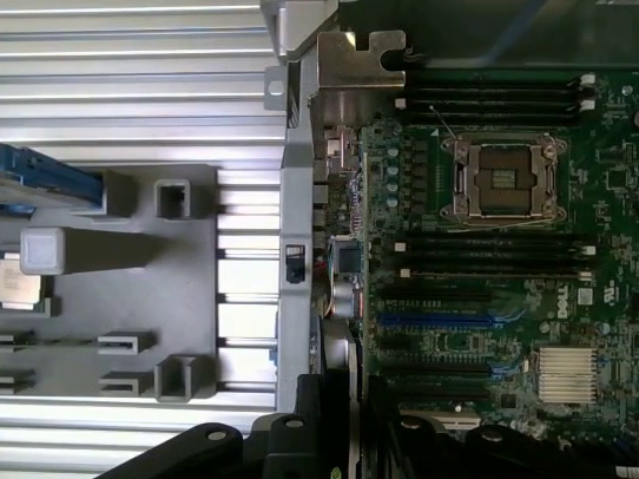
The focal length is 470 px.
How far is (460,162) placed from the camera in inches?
15.09

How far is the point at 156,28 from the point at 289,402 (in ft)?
1.16

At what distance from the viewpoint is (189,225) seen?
1.344 feet

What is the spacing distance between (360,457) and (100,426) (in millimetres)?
364

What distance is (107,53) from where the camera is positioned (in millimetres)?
421

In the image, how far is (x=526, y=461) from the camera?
9.8cm

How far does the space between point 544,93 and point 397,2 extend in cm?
17.5

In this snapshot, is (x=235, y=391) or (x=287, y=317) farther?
(x=235, y=391)

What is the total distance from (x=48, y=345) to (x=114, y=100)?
22.8 cm

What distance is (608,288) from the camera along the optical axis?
1.250 ft

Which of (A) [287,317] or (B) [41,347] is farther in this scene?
(B) [41,347]

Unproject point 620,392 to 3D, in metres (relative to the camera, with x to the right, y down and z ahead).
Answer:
(0.245, 0.124, 0.378)

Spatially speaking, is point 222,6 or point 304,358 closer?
point 304,358

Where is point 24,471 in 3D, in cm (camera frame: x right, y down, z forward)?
(-27.4, 21.5, 41.8)

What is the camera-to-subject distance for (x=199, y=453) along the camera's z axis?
99mm

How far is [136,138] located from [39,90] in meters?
0.10

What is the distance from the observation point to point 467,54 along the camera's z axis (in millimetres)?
370

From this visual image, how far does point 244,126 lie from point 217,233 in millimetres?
97

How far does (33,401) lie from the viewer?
0.42m

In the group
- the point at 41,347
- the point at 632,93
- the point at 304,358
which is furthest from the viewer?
the point at 41,347

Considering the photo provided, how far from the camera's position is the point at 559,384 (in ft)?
1.23

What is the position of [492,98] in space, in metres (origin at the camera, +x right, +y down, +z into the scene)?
(0.141, -0.115, 0.384)

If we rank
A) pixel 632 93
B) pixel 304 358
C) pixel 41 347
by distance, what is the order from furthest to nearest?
pixel 41 347 → pixel 632 93 → pixel 304 358
